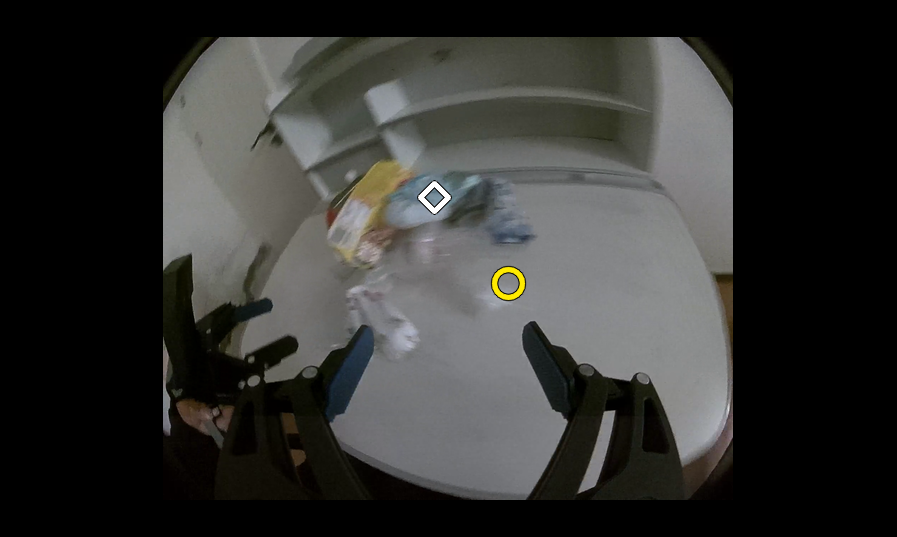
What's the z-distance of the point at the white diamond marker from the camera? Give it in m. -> 0.216 m.
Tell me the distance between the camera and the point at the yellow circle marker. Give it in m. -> 0.214 m.
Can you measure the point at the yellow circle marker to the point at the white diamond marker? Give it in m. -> 0.115 m.
